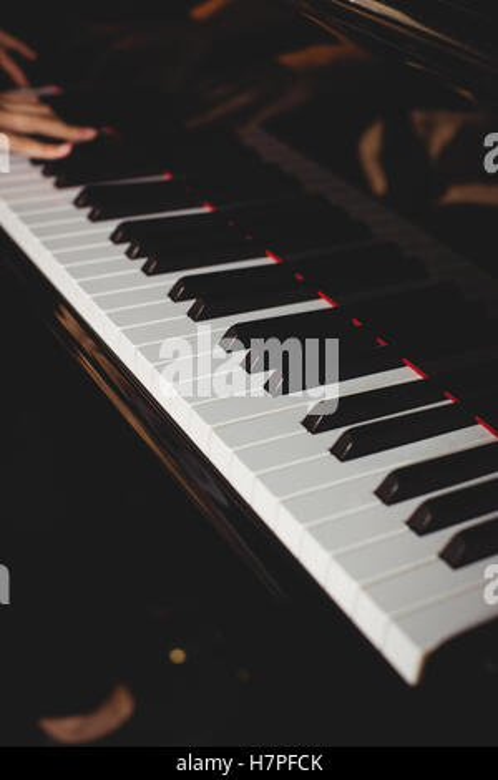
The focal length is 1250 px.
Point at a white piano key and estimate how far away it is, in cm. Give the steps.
Location: (327, 495)
Endpoints: (283, 518), (485, 430)
Span in pixels = √((485 - 283)² + (518 - 430)²) = 220 px
Real span ≈ 12.5 cm
Depth = focal length · real span / span in pixels = 1250 · 12.5 / 220 = 71.0 cm
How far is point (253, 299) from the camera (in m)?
0.864
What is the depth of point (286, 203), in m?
0.983
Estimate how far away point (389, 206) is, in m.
0.947
